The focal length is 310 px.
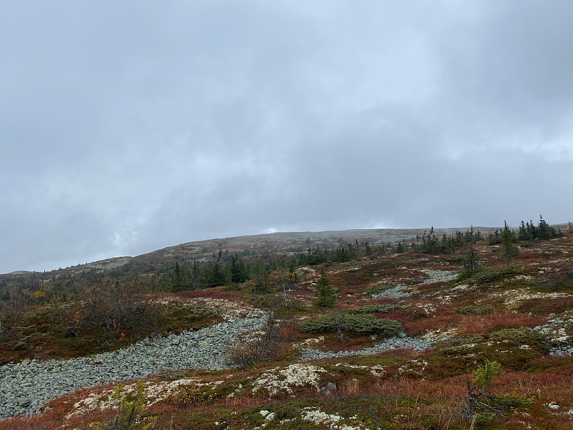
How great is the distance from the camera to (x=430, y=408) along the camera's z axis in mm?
10696

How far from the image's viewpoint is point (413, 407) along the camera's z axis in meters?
11.0

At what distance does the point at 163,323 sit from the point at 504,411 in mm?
34728

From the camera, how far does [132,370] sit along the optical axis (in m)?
25.4

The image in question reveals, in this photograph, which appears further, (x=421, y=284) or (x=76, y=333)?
(x=421, y=284)

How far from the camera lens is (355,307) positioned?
143 feet

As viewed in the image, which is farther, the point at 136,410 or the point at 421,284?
the point at 421,284

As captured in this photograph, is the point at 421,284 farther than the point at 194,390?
Yes

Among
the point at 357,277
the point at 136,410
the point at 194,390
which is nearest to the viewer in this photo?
the point at 136,410

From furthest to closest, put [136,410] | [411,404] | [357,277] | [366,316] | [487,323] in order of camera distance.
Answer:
1. [357,277]
2. [366,316]
3. [487,323]
4. [136,410]
5. [411,404]

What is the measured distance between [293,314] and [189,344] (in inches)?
637

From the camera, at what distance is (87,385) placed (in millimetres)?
22633

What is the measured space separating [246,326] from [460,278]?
124ft

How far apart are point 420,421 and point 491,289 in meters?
40.1

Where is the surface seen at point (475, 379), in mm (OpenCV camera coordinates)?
(5987, 5265, 10105)

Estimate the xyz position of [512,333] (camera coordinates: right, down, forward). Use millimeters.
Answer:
(16017, 8431, 22533)

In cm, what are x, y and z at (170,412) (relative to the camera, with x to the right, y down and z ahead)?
(-519, 883, 1401)

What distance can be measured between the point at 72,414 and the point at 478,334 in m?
27.4

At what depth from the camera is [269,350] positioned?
25079 millimetres

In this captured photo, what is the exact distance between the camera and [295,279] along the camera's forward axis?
221 feet

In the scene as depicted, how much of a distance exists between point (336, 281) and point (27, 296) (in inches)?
2460

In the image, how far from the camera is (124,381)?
22633 millimetres

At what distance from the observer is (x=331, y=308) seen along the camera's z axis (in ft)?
154
